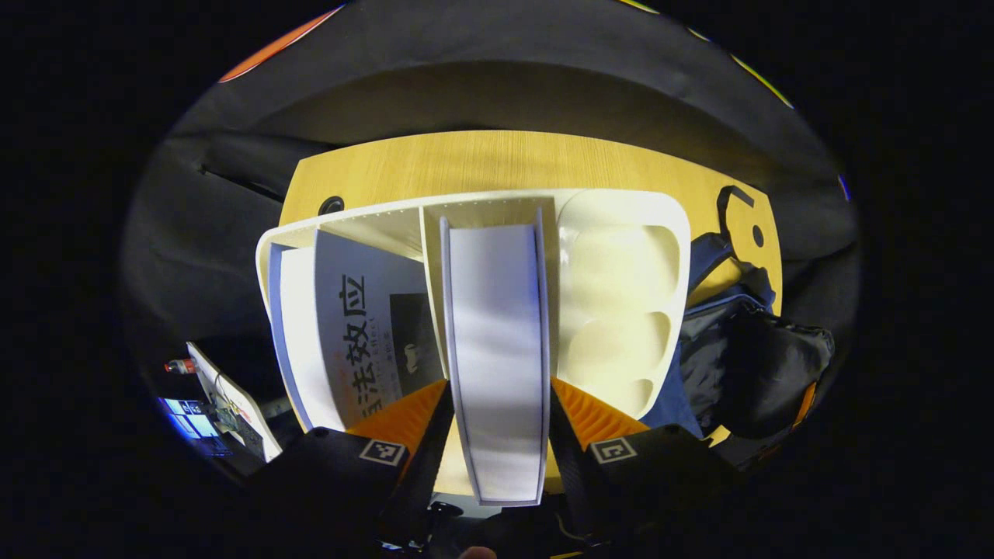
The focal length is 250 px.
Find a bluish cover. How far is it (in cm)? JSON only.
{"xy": [497, 349], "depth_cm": 9.5}
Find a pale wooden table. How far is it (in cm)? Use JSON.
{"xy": [497, 159], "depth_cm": 30.8}
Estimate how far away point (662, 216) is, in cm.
12.3
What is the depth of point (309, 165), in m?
0.31
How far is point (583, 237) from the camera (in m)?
0.14
